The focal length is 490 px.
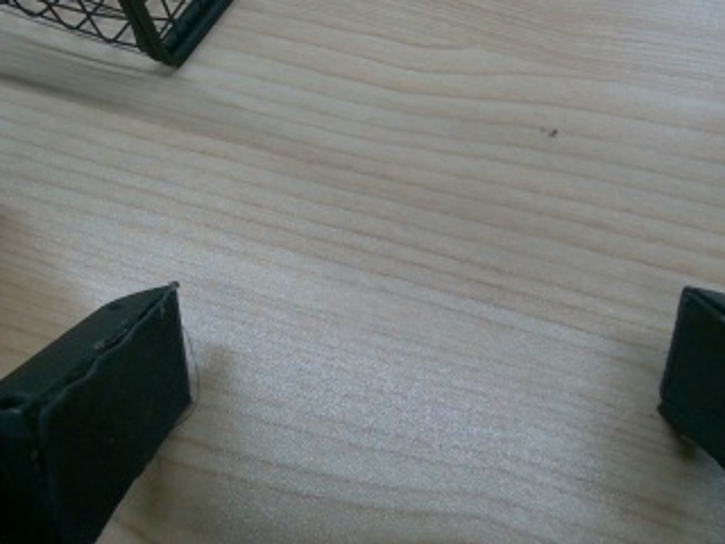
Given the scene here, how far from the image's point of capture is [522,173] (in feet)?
0.389

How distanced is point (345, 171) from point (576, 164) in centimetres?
5.7

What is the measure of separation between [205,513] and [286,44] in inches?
4.78

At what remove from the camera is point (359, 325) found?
0.104 meters

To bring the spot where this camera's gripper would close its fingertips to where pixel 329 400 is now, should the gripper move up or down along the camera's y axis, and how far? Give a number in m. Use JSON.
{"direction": "down", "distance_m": 0.019}

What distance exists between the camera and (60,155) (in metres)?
0.127

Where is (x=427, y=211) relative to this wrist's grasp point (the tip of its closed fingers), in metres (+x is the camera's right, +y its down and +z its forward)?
(0.002, -0.020, 0.003)

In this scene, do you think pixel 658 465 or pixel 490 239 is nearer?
pixel 658 465

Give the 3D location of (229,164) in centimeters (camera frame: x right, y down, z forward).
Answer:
(-3.3, -2.7, 12.4)

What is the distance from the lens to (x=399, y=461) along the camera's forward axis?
9.2 centimetres

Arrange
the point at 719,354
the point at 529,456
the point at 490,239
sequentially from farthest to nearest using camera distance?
the point at 490,239 > the point at 529,456 > the point at 719,354

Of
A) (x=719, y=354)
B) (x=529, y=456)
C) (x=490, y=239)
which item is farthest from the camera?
(x=490, y=239)

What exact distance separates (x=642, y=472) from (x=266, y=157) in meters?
0.106

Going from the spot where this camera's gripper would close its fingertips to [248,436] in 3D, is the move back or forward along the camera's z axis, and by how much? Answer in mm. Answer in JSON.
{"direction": "back", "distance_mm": 17}

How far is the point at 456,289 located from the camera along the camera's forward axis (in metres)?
0.106

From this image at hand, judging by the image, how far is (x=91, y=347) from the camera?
0.210ft

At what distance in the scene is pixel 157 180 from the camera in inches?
4.82

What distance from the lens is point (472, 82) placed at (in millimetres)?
133

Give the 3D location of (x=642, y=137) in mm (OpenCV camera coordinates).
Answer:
(71, -34, 122)

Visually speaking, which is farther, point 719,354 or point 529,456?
point 529,456

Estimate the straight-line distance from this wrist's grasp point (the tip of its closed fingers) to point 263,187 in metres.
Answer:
0.046

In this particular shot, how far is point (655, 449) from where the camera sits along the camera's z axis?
3.54 inches

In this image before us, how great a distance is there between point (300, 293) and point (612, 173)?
0.264 ft

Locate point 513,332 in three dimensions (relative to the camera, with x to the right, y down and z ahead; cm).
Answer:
(3.1, 1.2, 10.1)

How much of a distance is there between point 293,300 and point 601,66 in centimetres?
10.6

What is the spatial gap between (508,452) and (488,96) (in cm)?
9.0

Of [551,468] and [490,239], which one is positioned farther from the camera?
[490,239]
